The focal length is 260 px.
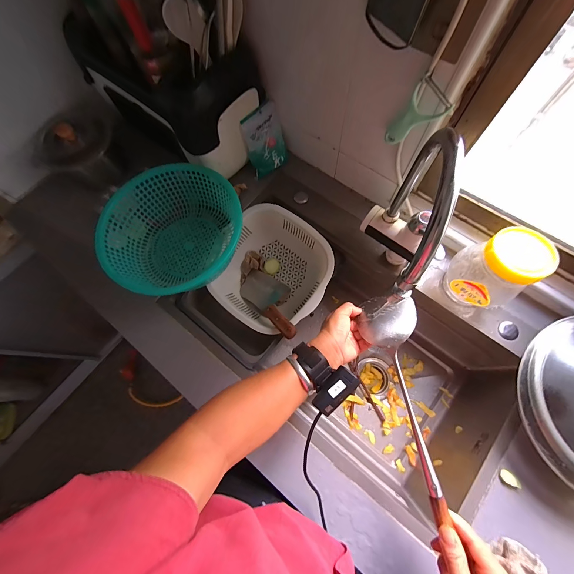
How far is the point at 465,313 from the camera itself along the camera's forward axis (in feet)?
1.805

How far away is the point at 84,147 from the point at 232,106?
365mm

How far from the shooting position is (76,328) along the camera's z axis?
108.6 centimetres

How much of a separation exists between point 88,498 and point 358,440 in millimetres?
591

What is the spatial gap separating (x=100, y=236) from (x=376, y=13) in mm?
579

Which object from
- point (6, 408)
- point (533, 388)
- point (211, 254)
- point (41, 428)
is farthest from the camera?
point (41, 428)

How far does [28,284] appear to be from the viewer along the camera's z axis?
2.658ft

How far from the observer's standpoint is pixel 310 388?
1.280 feet

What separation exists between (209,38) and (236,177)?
0.267 metres

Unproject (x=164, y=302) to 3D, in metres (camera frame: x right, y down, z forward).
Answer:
(-0.274, 0.034, 0.594)

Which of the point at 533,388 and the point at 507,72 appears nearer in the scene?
the point at 507,72

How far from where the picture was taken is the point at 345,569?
0.321 metres

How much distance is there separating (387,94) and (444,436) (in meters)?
0.774

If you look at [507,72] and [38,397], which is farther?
[38,397]

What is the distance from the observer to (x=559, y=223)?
52.8 centimetres

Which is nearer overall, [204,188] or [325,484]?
[325,484]

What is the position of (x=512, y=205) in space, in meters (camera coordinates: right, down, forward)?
(0.491, -0.178, 0.571)

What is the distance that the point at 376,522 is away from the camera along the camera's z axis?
447mm

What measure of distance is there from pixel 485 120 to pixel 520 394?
44.5 centimetres

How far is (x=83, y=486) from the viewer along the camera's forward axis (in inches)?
8.15

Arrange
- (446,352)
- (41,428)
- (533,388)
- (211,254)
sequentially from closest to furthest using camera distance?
(533,388) → (211,254) → (446,352) → (41,428)

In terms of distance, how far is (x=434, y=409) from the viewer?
2.168ft

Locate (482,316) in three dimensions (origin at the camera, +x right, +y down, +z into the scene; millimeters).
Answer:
(407, 62, 547)
